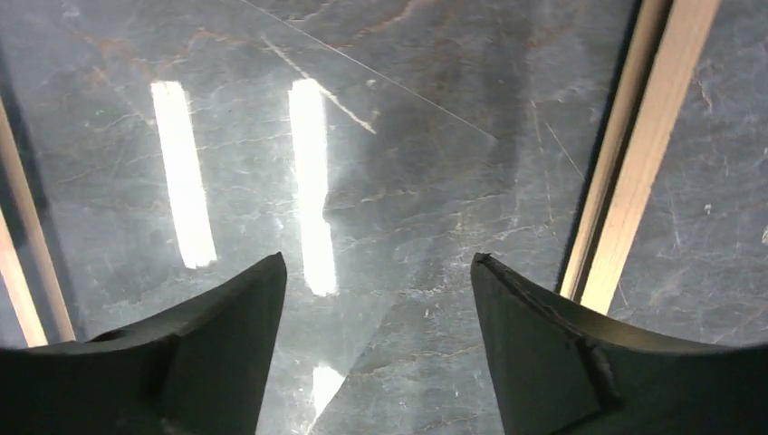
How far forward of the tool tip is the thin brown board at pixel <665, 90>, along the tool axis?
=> About 66 mm along the axis.
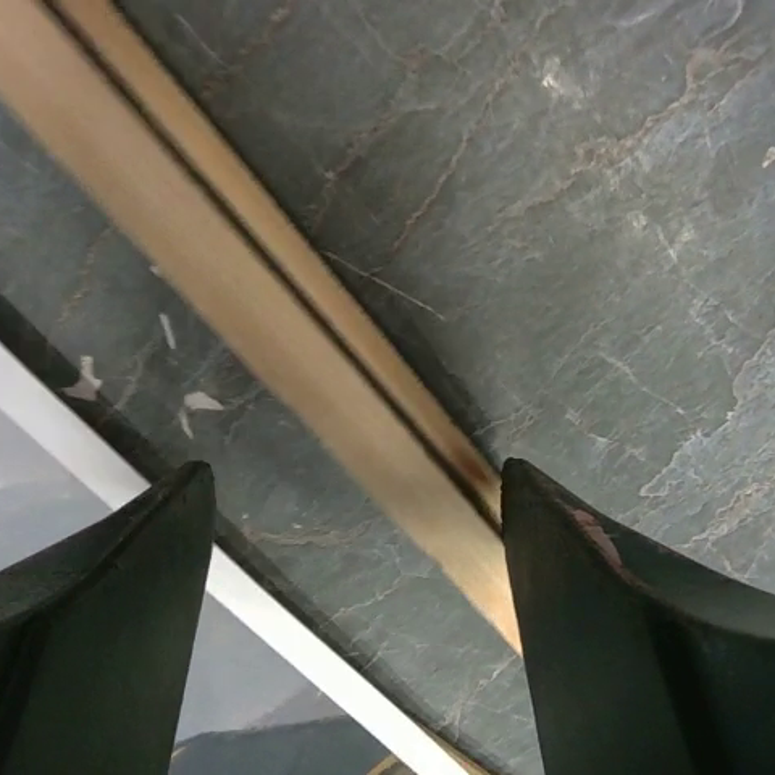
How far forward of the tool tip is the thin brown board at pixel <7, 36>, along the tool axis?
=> About 36 mm along the axis.
